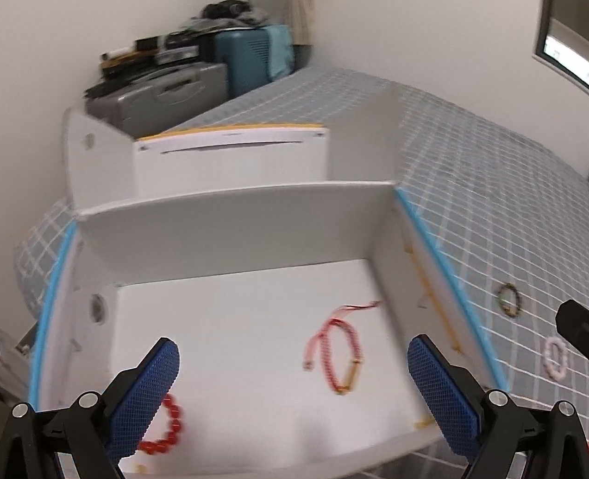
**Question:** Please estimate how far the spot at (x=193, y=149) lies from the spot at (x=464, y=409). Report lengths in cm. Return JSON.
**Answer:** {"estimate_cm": 48.6}

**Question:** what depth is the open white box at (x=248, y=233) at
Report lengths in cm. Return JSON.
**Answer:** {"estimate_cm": 29.1}

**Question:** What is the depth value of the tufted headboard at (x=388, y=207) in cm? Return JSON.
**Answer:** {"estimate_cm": null}

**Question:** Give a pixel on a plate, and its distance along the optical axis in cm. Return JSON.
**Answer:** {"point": null, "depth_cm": null}

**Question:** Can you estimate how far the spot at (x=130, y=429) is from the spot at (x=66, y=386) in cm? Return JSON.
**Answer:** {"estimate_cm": 17.4}

